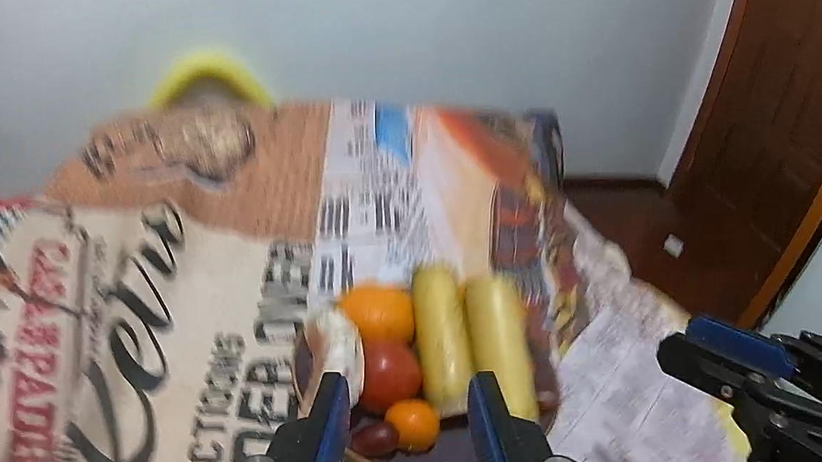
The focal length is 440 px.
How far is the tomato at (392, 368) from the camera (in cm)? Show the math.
Physical size ~ 4.1 cm
Edge pixels: (391, 406), (394, 342)
Size in the image = sqrt((394 - 391)**2 + (406 - 342)**2) = 64 px
Depth = focal length * physical size / size in the image = 440 * 4.1 / 64 = 28.2 cm
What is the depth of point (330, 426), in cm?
9.4
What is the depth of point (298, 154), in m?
0.50
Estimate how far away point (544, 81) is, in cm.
145.4
